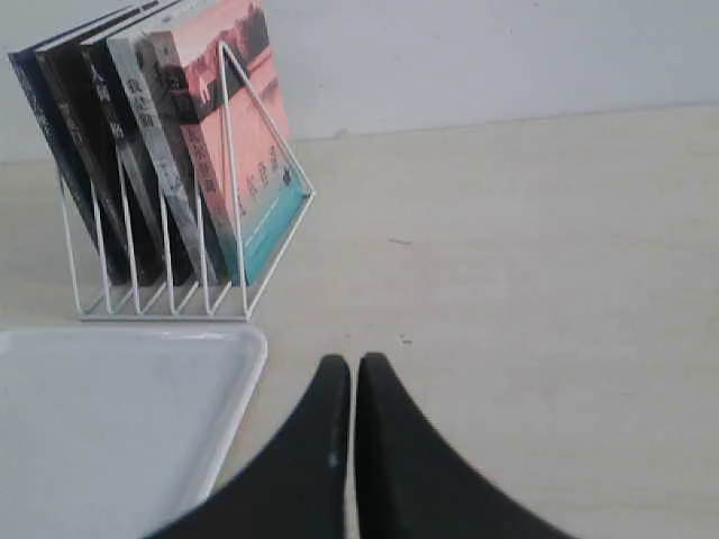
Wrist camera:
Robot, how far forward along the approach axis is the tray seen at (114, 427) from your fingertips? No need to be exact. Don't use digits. two hundred five millimetres
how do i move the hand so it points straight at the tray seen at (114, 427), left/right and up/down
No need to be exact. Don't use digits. one hundred fifty-eight millimetres to the left; one hundred sixty-nine millimetres down
